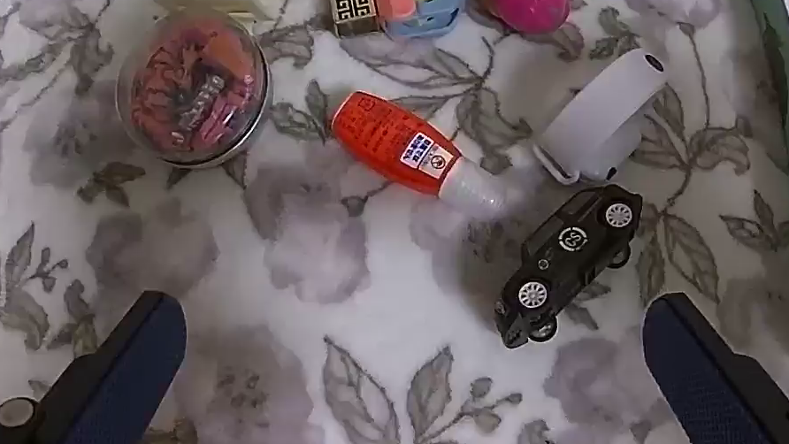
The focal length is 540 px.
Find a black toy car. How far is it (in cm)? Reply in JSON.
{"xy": [587, 234], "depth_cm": 18.8}
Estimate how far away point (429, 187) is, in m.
0.21
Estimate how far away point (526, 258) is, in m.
0.20
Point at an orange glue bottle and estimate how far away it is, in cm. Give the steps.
Pixel: (395, 142)
Edges: (338, 107), (504, 210)
Size in the image = sqrt((504 - 338)^2 + (210 - 107)^2) = 195 px
Physical size ≈ 8.0 cm
Depth = focal length * physical size / size in the image = 540 * 8.0 / 195 = 22.2 cm
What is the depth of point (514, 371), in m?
0.20
